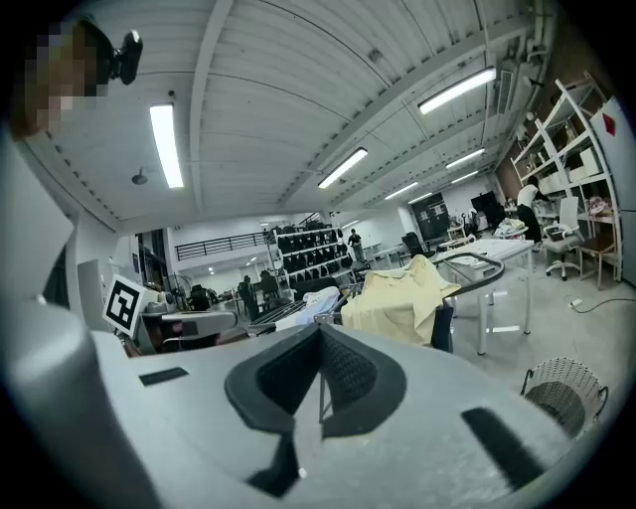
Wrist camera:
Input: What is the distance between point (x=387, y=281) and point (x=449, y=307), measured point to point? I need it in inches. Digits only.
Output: 19.5
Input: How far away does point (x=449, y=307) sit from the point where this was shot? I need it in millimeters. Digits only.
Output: 739
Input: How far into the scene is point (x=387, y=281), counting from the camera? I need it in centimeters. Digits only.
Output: 78.4
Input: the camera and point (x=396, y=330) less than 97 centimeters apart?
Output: Yes
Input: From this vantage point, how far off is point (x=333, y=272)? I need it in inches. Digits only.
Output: 152.7
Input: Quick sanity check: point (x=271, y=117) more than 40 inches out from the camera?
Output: Yes
